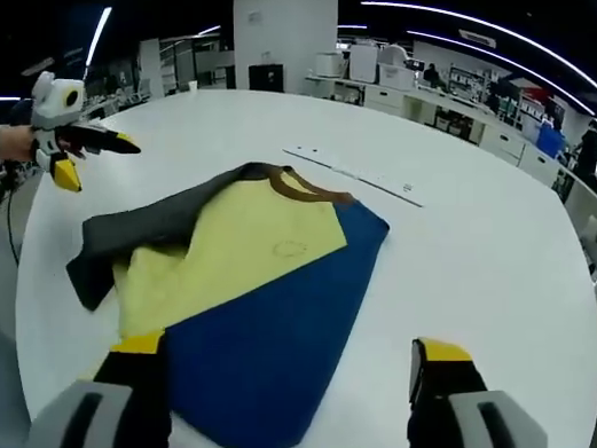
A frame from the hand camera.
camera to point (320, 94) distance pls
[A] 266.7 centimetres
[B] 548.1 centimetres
[A]

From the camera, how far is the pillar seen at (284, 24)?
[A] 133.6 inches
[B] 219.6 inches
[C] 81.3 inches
[C]

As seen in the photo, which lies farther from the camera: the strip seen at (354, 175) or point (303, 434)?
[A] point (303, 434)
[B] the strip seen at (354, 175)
[B]

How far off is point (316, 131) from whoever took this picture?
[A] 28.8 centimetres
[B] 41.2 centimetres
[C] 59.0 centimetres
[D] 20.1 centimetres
[C]

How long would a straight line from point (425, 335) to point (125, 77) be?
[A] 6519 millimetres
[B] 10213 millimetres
[A]

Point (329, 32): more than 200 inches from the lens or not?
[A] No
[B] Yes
[A]

